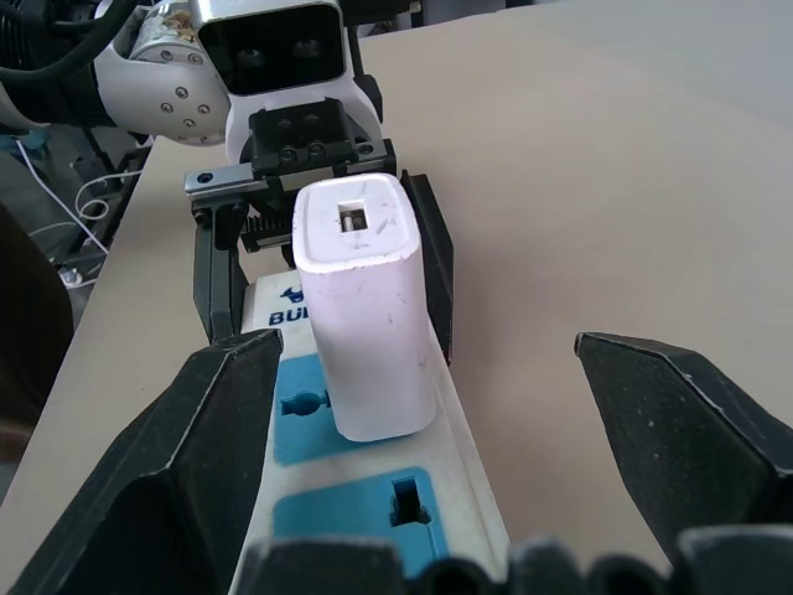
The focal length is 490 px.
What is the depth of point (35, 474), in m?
0.167
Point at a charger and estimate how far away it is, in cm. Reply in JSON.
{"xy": [367, 304], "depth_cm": 9.2}
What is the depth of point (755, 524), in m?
0.061
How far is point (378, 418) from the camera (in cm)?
10.4
